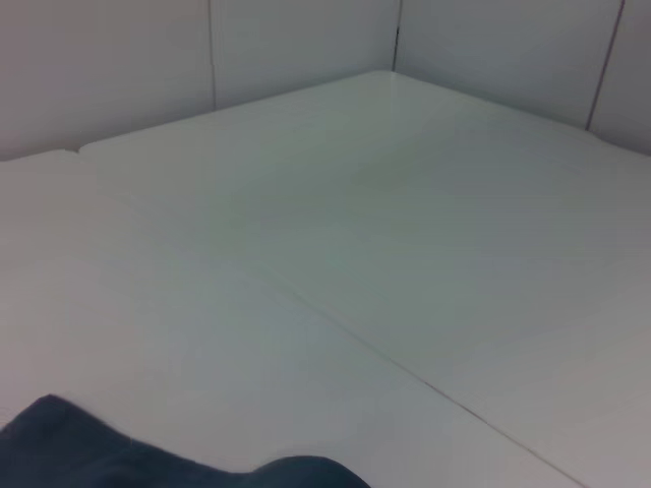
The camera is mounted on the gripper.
<question>between the spot at pixel (374, 196) and the spot at pixel (226, 111) which is further from camera</question>
<answer>The spot at pixel (226, 111).</answer>
<question>What's the distance from my viewpoint to the spot at pixel (291, 401)?</question>
<answer>Around 414 millimetres.</answer>
<question>I'd like the distance from the camera to the spot at pixel (359, 377).</question>
<answer>Close to 437 millimetres.</answer>
<question>Is the separation between the spot at pixel (109, 453) and the camera under 100 millimetres? Reply YES or NO.</question>
<answer>NO</answer>
<question>What's the z-distance of the spot at pixel (577, 302) from the camera?</question>
<answer>About 530 millimetres from the camera.</answer>
<question>How much distance separates the camera from the spot at pixel (289, 81)?</question>
<answer>984 millimetres, roughly.</answer>
<question>Between the spot at pixel (577, 302) and the spot at pixel (226, 111), what's the distance?</question>
<answer>My estimate is 569 millimetres.</answer>
